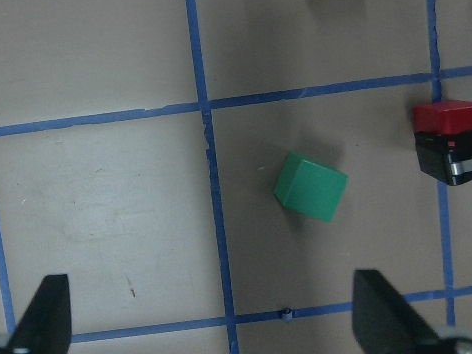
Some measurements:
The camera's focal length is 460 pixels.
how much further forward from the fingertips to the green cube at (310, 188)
28.7 cm

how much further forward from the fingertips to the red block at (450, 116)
27.6 cm

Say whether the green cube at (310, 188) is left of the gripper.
No

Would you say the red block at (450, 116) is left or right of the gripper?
Right

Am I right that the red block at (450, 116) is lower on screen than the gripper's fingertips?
No

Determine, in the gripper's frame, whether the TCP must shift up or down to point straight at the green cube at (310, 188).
Down

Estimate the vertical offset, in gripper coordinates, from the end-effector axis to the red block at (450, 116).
2.8 cm up

